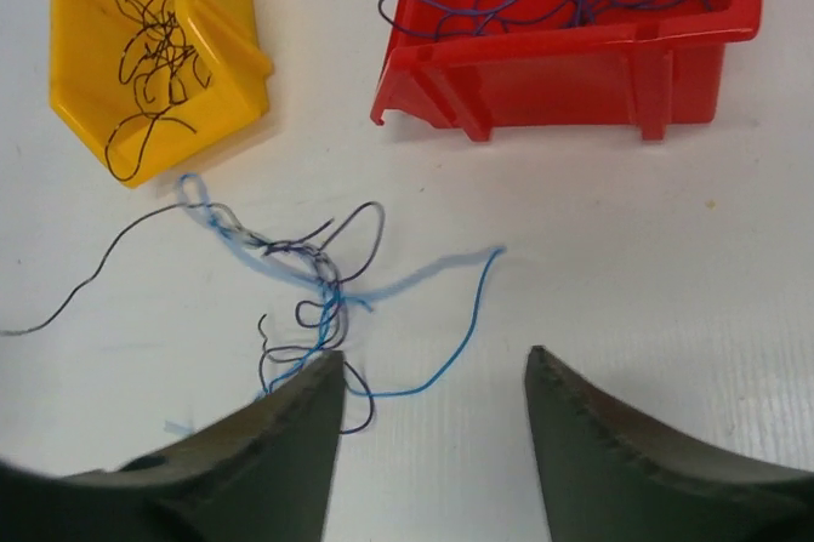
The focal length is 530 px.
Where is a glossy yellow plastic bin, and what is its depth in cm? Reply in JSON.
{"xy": [158, 61], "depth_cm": 40.2}
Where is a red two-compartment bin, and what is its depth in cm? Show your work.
Location: (505, 72)
Edges: (382, 70), (721, 70)
Apparent span = 721 - 382 = 339 px
Physical span ≈ 14.0 cm
Depth = focal length · physical span / apparent span = 530 · 14.0 / 339 = 21.9 cm
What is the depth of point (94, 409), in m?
0.374
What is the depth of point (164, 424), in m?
0.344
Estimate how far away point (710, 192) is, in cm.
24.2
